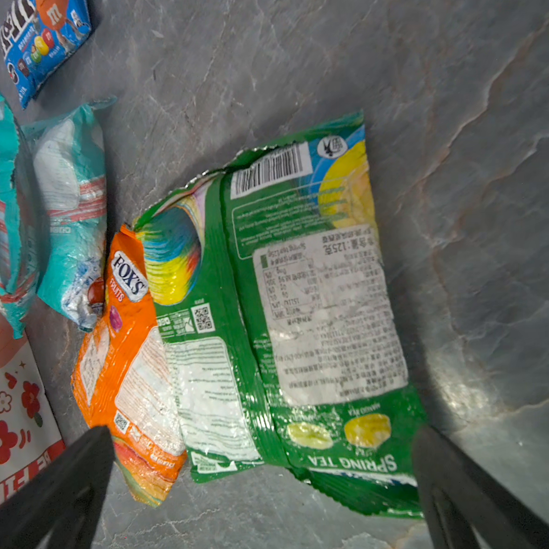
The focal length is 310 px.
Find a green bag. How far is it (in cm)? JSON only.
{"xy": [264, 271], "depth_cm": 12.4}
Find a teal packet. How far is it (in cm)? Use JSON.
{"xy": [1, 219], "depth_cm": 18.1}
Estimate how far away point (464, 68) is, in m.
0.107
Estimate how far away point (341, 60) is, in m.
0.129
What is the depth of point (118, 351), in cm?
19.8
